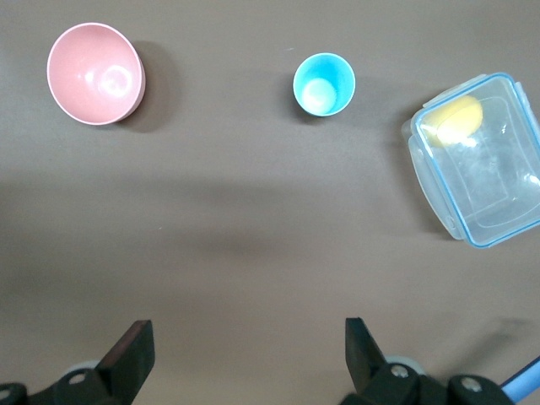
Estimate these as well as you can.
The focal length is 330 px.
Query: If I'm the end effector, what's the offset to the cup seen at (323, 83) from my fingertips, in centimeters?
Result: right by 9.0 cm; up by 19.8 cm; forward by 33.9 cm
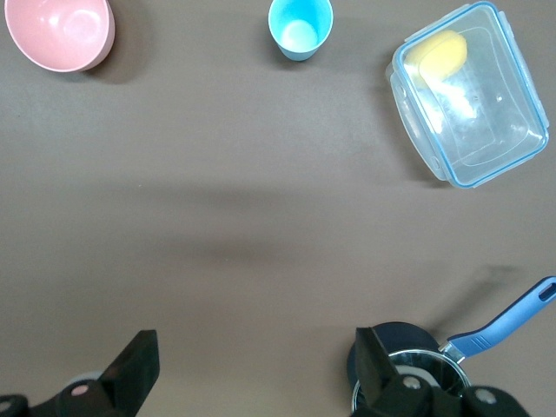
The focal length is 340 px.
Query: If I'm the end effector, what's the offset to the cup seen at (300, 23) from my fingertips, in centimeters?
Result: right by 4.2 cm; up by 28.3 cm; forward by 34.0 cm
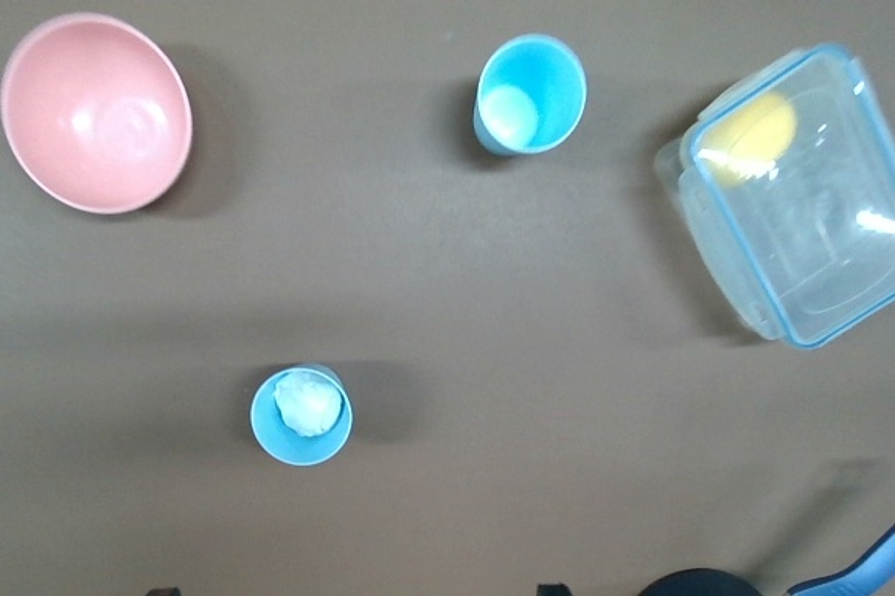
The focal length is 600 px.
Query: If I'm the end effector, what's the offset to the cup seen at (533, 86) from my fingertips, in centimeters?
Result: right by 12.0 cm; up by 25.3 cm; forward by 34.4 cm
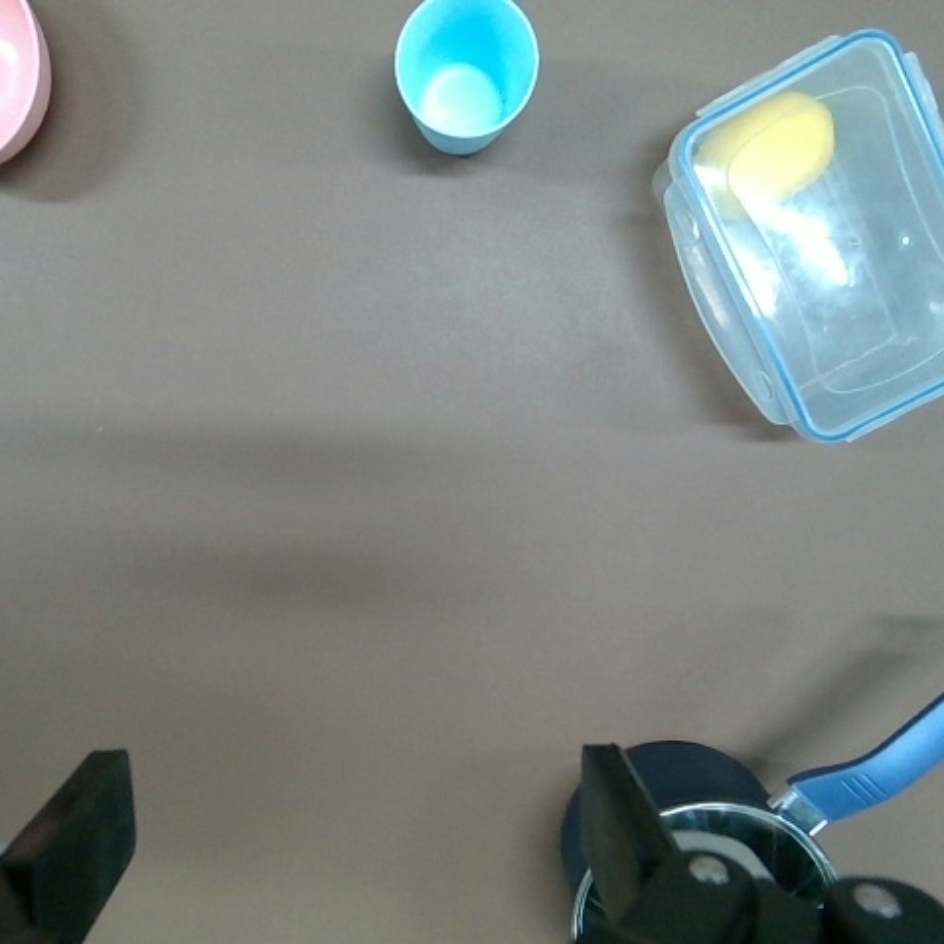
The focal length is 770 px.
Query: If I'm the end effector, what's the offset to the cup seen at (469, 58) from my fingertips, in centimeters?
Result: right by 5.1 cm; up by 28.2 cm; forward by 34.2 cm
